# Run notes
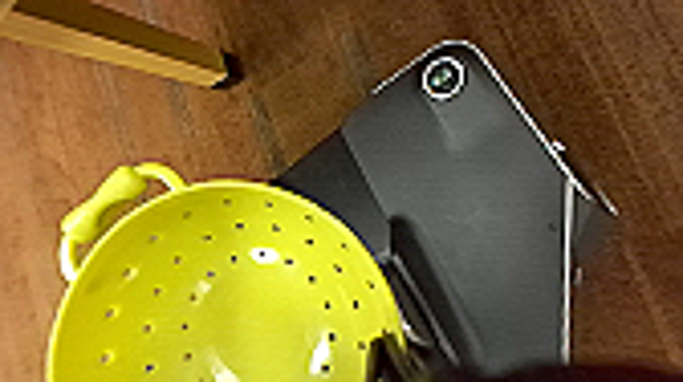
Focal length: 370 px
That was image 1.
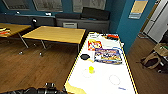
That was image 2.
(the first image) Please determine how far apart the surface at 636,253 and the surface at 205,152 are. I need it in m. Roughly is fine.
1.06

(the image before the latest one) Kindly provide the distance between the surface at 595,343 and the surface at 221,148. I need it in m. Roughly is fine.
0.99

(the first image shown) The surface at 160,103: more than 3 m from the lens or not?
No.

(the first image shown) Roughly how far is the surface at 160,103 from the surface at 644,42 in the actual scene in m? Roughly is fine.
1.24

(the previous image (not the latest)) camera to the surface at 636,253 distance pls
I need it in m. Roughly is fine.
0.62

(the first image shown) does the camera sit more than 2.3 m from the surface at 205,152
No.

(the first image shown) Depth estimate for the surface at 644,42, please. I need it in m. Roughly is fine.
0.60

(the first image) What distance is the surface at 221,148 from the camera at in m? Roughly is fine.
1.07

